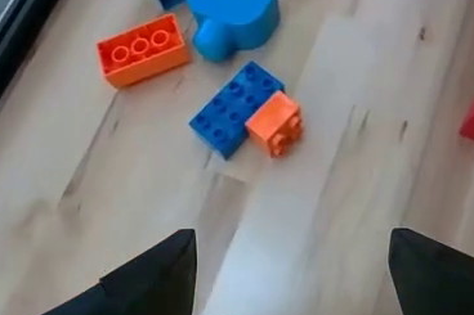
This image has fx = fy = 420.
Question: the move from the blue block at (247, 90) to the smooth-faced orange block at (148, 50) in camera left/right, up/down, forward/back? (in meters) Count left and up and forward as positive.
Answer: [0.074, 0.034, 0.021]

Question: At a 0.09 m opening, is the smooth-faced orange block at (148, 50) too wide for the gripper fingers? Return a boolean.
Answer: false

